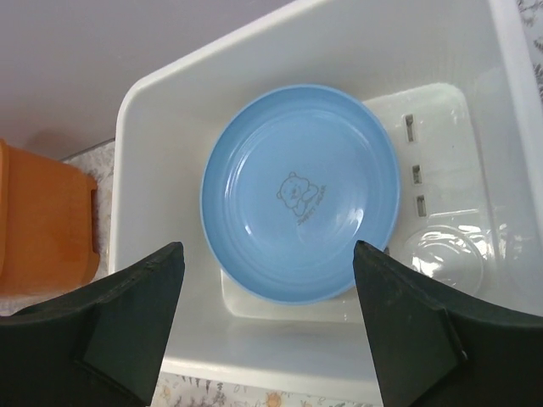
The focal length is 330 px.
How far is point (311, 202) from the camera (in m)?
0.31
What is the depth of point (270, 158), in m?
0.33
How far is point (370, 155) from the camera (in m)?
0.28
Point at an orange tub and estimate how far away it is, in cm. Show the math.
Position in the image: (47, 256)
Edges: (49, 159), (49, 292)
Size in pixels = 292 - 159 = 133 px
Actual size ≈ 22.8 cm
Depth = focal length × actual size / size in pixels = 330 × 22.8 / 133 = 56.6 cm
